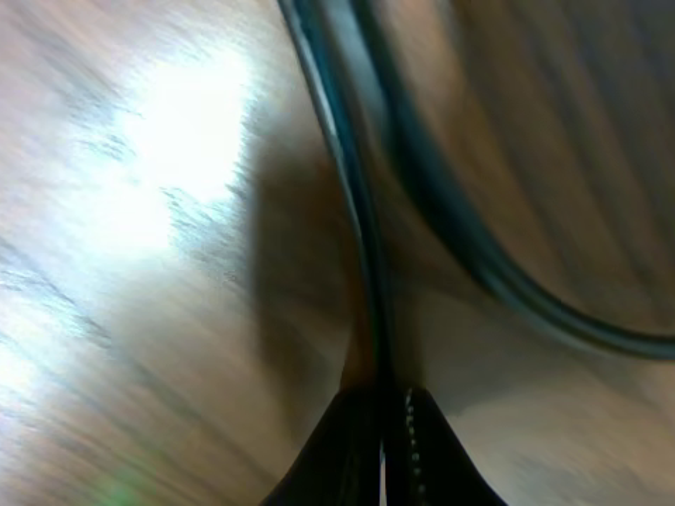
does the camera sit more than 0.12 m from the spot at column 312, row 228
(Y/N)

N.

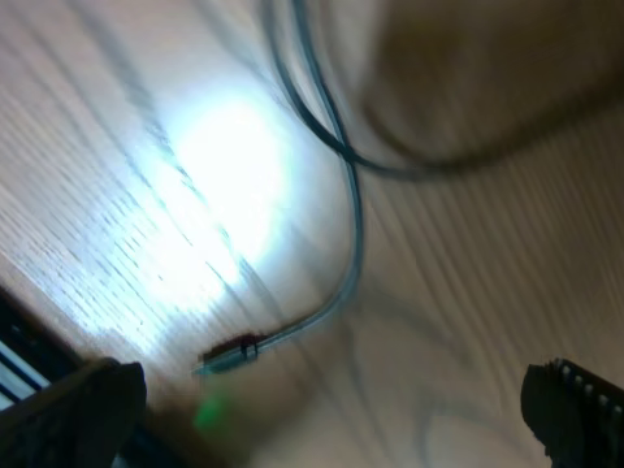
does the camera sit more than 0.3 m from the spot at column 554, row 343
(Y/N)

N.

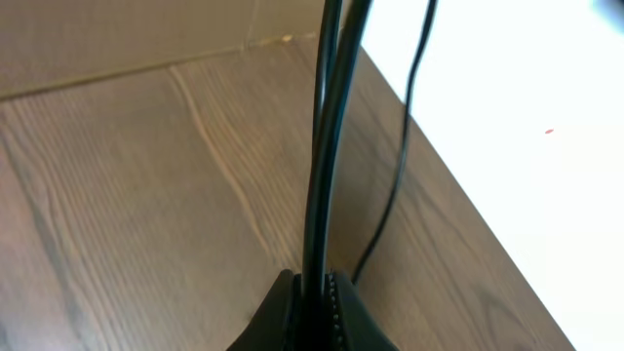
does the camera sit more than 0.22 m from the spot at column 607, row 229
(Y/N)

Y.

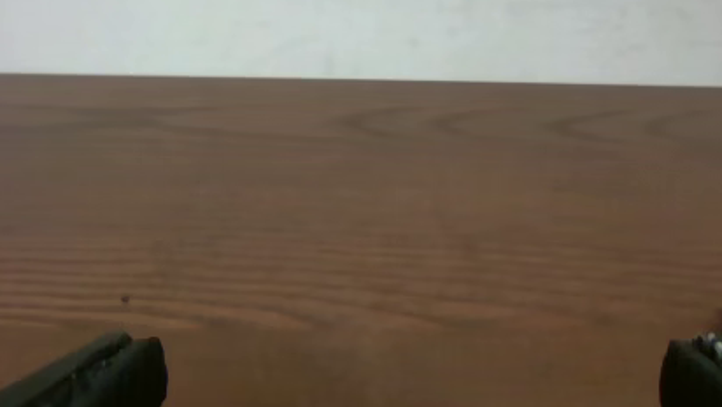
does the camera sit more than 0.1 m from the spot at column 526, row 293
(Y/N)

Y.

